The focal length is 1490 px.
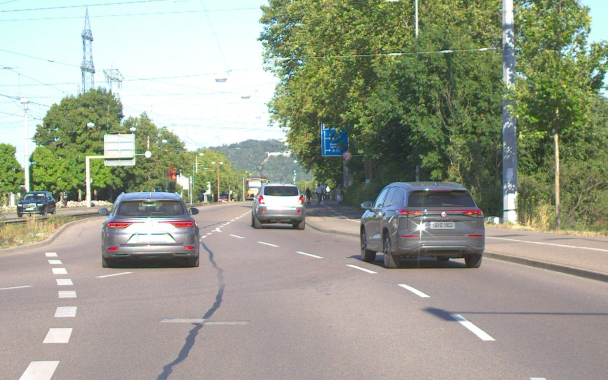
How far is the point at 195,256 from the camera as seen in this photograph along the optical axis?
27327 millimetres

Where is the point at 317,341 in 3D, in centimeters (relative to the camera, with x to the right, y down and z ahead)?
(14, 152, 1504)

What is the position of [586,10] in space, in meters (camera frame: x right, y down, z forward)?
(8.27, -5.22, 43.72)

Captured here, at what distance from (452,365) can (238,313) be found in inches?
217

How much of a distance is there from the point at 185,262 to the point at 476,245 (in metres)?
6.20

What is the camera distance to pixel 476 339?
1517cm

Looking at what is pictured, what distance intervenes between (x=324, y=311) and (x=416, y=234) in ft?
27.8

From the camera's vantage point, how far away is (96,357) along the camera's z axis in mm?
13686

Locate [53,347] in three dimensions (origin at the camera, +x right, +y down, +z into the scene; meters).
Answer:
(-2.43, 1.52, 14.47)

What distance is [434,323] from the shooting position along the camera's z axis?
16828 millimetres

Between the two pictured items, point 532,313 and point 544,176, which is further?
point 544,176

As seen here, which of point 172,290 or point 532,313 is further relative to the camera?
point 172,290

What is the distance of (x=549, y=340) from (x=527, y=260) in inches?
613

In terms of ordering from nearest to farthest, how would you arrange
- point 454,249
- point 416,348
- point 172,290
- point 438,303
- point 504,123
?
1. point 416,348
2. point 438,303
3. point 172,290
4. point 454,249
5. point 504,123

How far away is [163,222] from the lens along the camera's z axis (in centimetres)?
2718

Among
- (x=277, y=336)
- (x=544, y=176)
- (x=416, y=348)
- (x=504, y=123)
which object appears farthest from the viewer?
(x=504, y=123)

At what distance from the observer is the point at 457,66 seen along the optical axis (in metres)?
58.1

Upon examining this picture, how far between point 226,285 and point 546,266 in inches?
312

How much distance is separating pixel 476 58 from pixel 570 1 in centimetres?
1414

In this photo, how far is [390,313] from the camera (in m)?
18.1

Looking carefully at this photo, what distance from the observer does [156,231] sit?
27.1m

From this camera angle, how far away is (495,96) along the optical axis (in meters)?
58.9

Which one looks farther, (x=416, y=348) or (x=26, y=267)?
(x=26, y=267)
